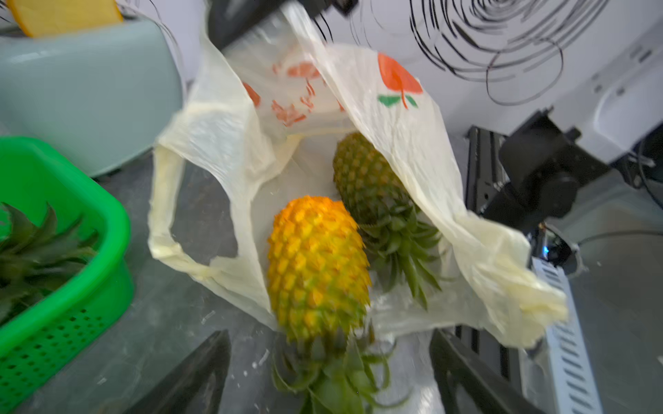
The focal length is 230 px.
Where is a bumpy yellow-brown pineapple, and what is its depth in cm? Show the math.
Position in the image: (318, 279)
Edges: (302, 197), (329, 334)
Span in pixels = sqrt((329 - 302)^2 + (334 - 197)^2) = 140 px
Actual span: about 11.7 cm
Distance = focal length * actual span / span in pixels = 230 * 11.7 / 140 = 19.2 cm
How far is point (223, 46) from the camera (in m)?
0.15
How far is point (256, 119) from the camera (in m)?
0.18
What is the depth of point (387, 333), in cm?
24.9
